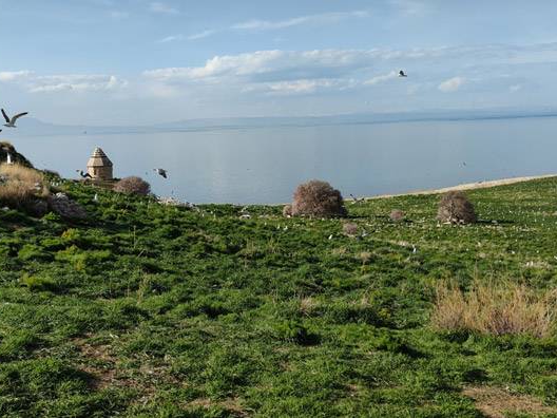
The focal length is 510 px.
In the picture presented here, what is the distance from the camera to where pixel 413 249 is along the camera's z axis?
67.1 ft

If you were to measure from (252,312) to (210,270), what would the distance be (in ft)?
12.4

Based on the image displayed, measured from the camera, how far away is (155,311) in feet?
31.8

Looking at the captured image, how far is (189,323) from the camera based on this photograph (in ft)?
29.9

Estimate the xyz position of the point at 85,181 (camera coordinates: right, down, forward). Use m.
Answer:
(-13.22, -1.91, 34.94)

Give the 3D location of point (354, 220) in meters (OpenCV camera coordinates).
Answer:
(4.72, 0.69, 32.01)

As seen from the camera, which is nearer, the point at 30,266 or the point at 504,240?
the point at 30,266

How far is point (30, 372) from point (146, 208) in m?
16.1

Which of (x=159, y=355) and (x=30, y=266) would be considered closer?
(x=159, y=355)

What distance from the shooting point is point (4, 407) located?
5.54m

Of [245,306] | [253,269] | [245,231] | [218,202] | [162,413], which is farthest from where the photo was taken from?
[218,202]

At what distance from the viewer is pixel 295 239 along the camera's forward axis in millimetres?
20560

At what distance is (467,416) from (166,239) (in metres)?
12.5

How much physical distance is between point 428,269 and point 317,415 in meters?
11.3

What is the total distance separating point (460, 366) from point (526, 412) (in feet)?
4.19

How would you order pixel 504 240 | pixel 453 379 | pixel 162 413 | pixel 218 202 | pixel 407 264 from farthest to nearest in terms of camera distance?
pixel 218 202
pixel 504 240
pixel 407 264
pixel 453 379
pixel 162 413

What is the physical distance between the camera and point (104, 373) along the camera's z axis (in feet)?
21.7

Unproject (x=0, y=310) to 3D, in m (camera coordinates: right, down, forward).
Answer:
(-4.71, 1.73, 8.58)

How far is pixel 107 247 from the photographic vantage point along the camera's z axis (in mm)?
14357

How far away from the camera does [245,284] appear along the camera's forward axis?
1275cm

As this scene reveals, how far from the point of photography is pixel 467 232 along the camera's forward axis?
87.7ft

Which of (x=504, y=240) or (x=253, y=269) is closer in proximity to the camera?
(x=253, y=269)

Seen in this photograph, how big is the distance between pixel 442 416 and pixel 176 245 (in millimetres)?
11416
